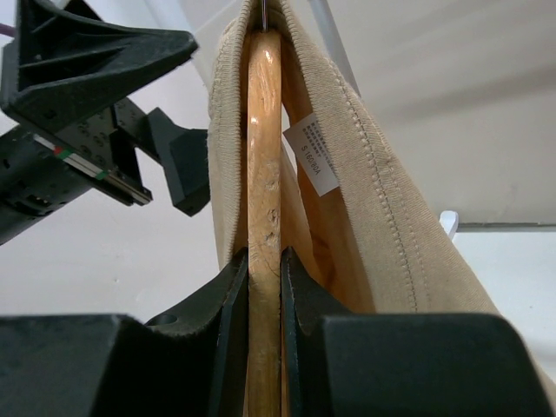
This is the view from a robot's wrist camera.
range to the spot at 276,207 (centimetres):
11.5
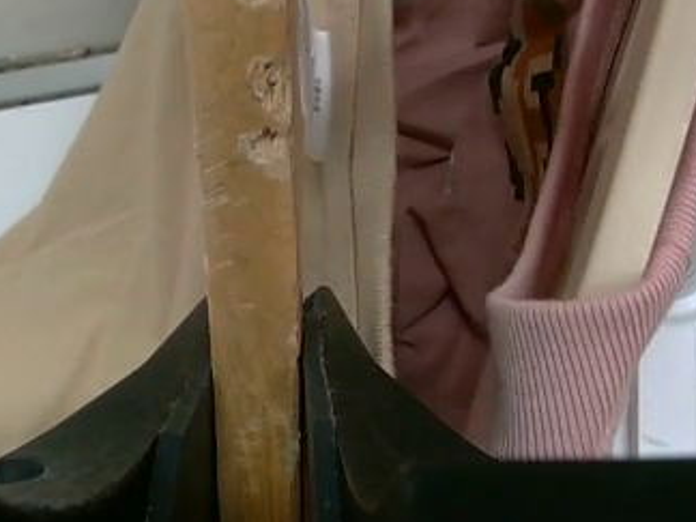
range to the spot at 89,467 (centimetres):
7.5
